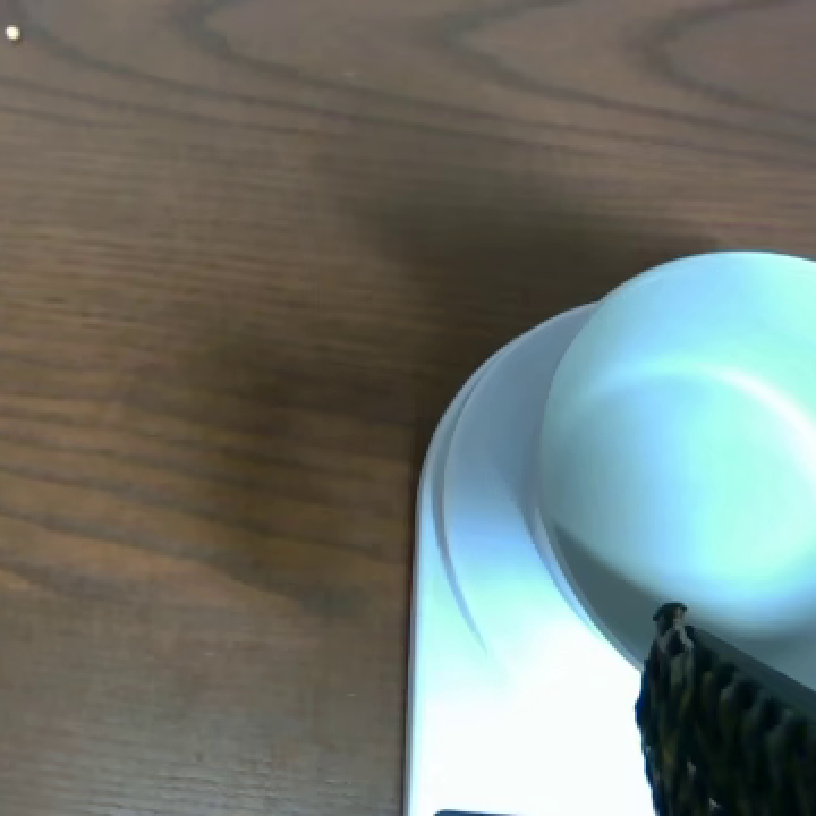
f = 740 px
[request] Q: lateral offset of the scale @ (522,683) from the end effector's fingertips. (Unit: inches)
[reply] Right by 2.5 inches.
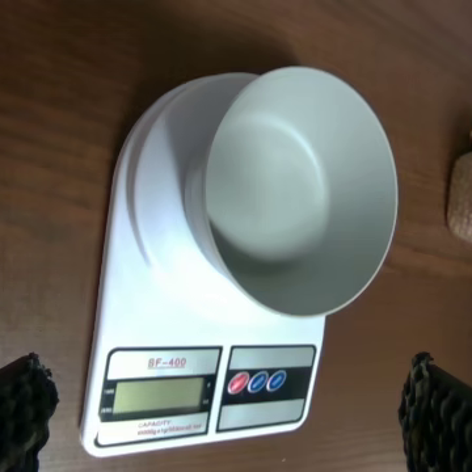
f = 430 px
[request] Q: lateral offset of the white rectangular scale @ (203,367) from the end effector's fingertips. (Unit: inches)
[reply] Left by 0.6 inches.
